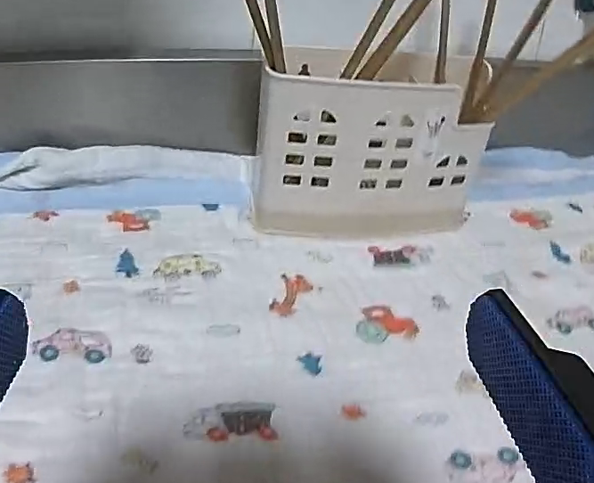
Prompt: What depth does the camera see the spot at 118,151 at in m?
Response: About 0.475 m

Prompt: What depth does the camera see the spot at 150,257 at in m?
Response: About 0.421 m

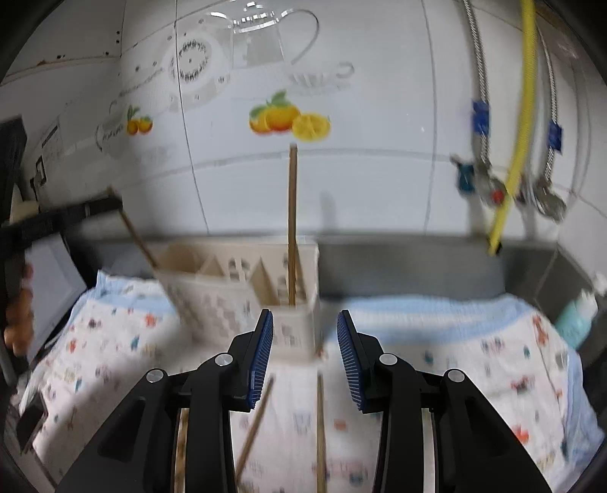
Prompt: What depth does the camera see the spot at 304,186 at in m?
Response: About 0.296 m

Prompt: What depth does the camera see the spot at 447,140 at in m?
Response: About 0.226 m

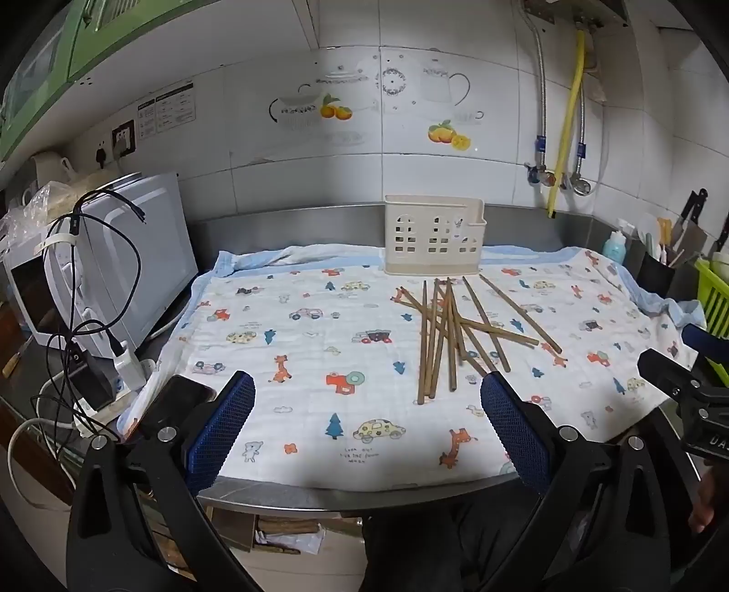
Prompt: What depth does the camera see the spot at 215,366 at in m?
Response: About 0.333 m

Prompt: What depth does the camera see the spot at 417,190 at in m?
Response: About 0.590 m

